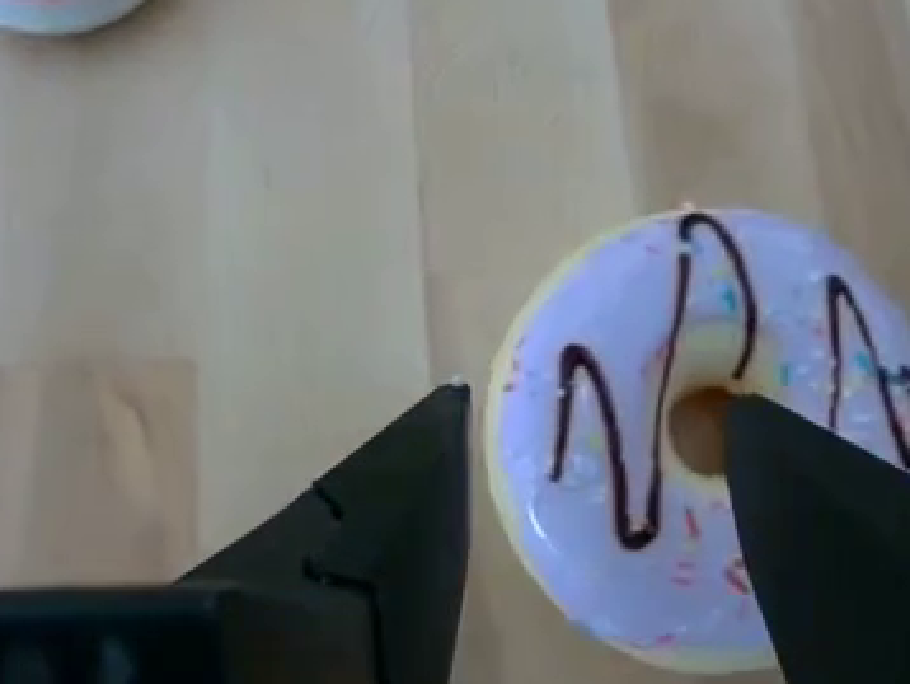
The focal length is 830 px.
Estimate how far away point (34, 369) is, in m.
0.150
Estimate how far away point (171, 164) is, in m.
0.164
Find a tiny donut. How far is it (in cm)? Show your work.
Position in the image: (713, 303)
Opposite edges: (549, 593), (850, 259)
Size in the image = sqrt((850 - 549)^2 + (593 - 259)^2) = 450 px
Physical size: about 7.9 cm
Distance = focal length * physical size / size in the image = 830 * 7.9 / 450 = 14.6 cm
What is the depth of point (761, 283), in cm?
14.4
